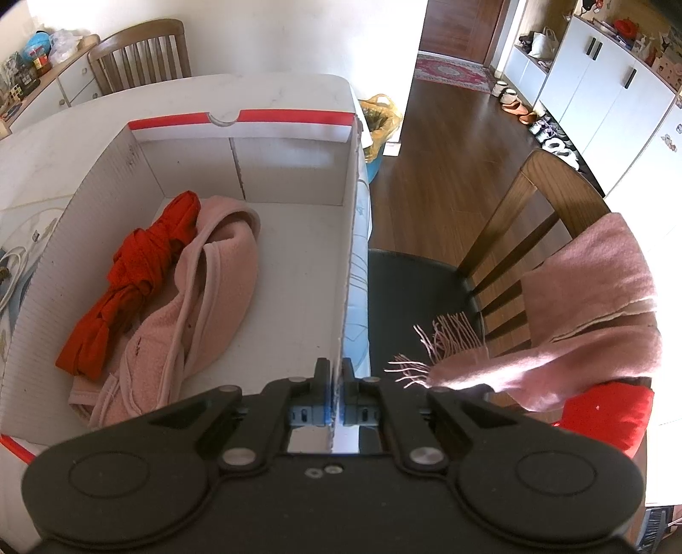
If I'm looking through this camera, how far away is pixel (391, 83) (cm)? Around 108.7 cm.
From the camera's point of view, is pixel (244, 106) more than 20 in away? no
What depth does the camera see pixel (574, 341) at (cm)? 31.3 cm, roughly.
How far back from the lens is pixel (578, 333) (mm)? Roughly 316 mm from the viewpoint.
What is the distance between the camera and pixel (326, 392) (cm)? 9.9 cm.
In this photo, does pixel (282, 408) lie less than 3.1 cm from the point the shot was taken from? no
